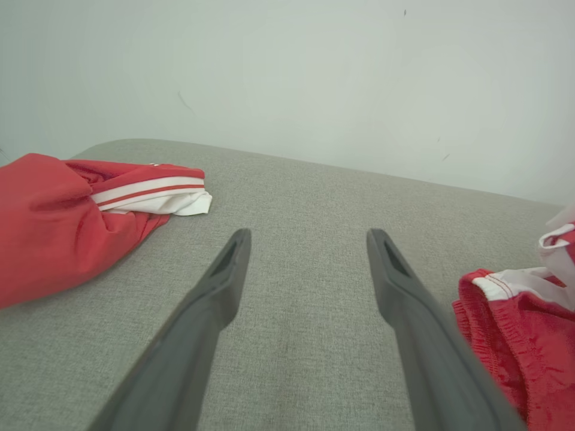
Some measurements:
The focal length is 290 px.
How far away does the garment at (x=552, y=348) sit from the point where this was shot (millimeters)? Number only.

183

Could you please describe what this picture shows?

Two dark gripper fingers extend over a grey surface in front of a pale wall, with red and white fabric items lying at the left and right sides.

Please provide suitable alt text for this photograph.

An open gripper above a grey surface, flanked by red and white fabric.

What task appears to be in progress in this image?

A gripper appears to be handling or sorting pieces of clothing, although it holds nothing visible at this moment.

